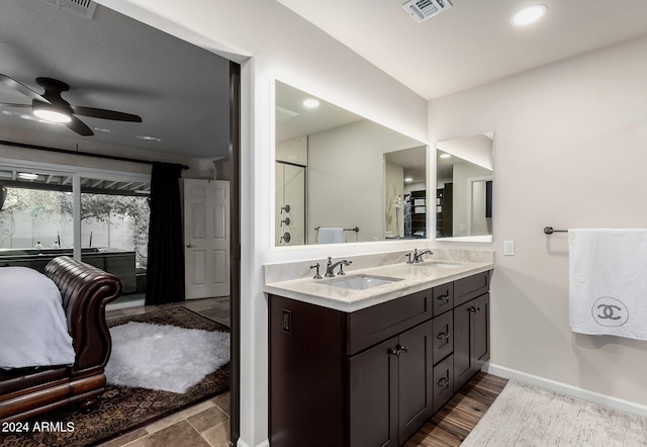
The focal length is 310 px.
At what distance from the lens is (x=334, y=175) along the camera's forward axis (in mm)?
2256

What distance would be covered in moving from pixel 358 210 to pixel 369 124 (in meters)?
0.67

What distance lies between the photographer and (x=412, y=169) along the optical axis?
2.88m

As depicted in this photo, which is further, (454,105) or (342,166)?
(454,105)

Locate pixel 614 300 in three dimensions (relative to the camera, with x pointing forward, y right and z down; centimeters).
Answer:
(201, 189, 50)

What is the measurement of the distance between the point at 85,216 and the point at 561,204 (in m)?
5.65

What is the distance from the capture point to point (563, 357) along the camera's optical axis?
2.28m

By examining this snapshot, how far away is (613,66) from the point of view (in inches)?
83.0

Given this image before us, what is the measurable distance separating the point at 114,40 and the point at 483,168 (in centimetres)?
295

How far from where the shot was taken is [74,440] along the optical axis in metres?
1.75

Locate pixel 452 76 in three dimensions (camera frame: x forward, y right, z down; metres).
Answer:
(2.55, 1.06, -1.21)

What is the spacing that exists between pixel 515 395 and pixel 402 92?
2.54 meters

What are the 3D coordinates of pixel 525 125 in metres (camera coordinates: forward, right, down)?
(2.46, 1.60, -0.77)

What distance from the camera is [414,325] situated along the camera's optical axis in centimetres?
170

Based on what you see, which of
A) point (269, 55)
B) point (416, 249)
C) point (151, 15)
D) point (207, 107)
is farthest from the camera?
point (207, 107)

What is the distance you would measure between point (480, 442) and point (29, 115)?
4.94 metres

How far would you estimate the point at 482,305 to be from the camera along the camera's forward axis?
250 centimetres

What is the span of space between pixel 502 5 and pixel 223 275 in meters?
5.04

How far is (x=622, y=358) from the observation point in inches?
81.0

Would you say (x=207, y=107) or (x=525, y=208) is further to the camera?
(x=207, y=107)

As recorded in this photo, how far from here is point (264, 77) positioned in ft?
5.46

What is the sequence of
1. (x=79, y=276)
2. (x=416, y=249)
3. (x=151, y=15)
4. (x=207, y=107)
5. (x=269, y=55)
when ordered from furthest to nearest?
(x=207, y=107), (x=416, y=249), (x=79, y=276), (x=269, y=55), (x=151, y=15)

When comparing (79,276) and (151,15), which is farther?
(79,276)
